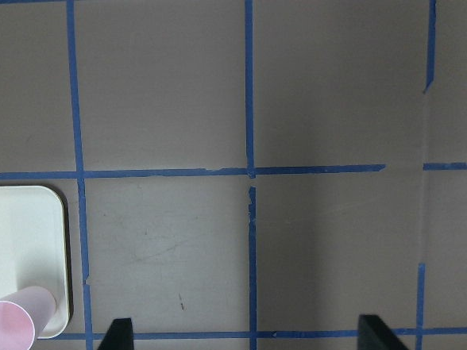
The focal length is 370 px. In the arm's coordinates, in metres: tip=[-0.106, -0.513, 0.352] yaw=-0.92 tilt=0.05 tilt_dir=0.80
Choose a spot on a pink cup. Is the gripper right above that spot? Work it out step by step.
Pink cup: pixel (5, 330)
Spot straight below the gripper: (228, 217)
Error right in the image ≈ -0.286 m
Error up in the image ≈ -0.133 m
Image right, in the arm's axes = (cos(yaw), sin(yaw)) = (cos(-0.92), sin(-0.92)) = (0.606, -0.796)
Image up, in the arm's axes = (-sin(yaw), cos(yaw)) = (0.796, 0.606)
Move = error right · image right + error up · image up = -0.286 · (0.606, -0.796) + (-0.133) · (0.796, 0.606) = (-0.279, 0.147) m
Target = tip + move = (-0.106, -0.513) + (-0.279, 0.147) = (-0.385, -0.366) m
Distance to move = √((-0.279)² + 0.147²) = 0.315 m
Lined up (within 0.02 m)? 0.315 ≥ 0.02, so no
